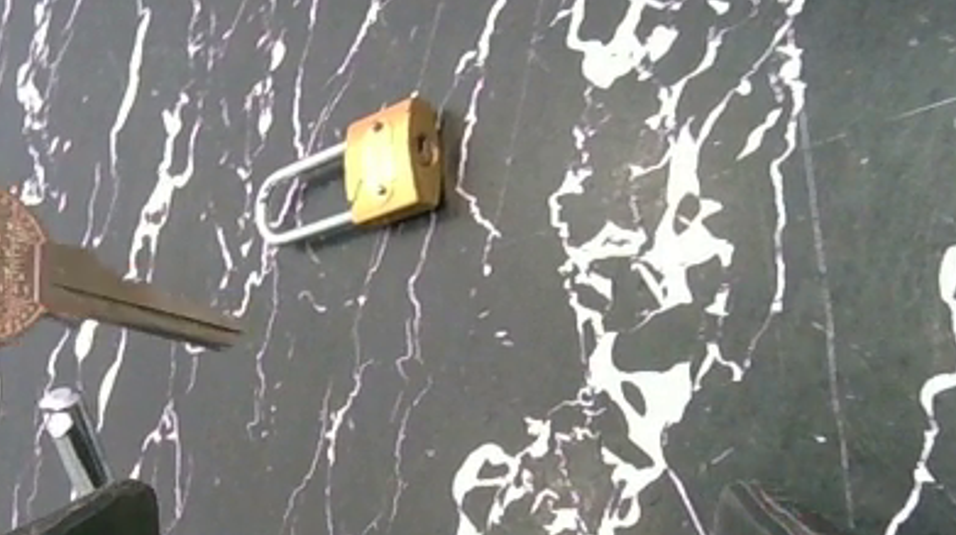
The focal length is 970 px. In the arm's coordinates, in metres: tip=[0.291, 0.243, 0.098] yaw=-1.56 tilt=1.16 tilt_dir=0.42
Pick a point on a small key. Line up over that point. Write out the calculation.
Small key: at (20, 277)
Spot straight below the gripper: (689, 501)
Offset right in the image ≈ 0.001 m
Offset up in the image ≈ 0.023 m
Image right, in the arm's axes = (cos(yaw), sin(yaw)) = (cos(-1.56), sin(-1.56)) = (0.011, -1.000)
Image up, in the arm's axes = (-sin(yaw), cos(yaw)) = (1.000, 0.011)
Move = offset right · image right + offset up · image up = 0.001 · (0.011, -1.000) + 0.023 · (1.000, 0.011) = (0.023, -0.001) m
Target = tip + move = (0.291, 0.243) + (0.023, -0.001) = (0.314, 0.242) m
Distance to move = √(0.023² + (-0.001)²) = 0.023 m
Lined up already (within 0.02 m)? 0.023 ≥ 0.02, so no
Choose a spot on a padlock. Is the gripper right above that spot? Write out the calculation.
Padlock: at (394, 160)
Spot straight below the gripper: (689, 501)
Offset right in the image ≈ -0.075 m
Offset up in the image ≈ 0.091 m
Image right, in the arm's axes = (cos(yaw), sin(yaw)) = (cos(-1.56), sin(-1.56)) = (0.011, -1.000)
Image up, in the arm's axes = (-sin(yaw), cos(yaw)) = (1.000, 0.011)
Move = offset right · image right + offset up · image up = -0.075 · (0.011, -1.000) + 0.091 · (1.000, 0.011) = (0.090, 0.076) m
Target = tip + move = (0.291, 0.243) + (0.090, 0.076) = (0.381, 0.319) m
Distance to move = √(0.090² + 0.076²) = 0.118 m
Lined up (within 0.02 m)? 0.118 ≥ 0.02, so no
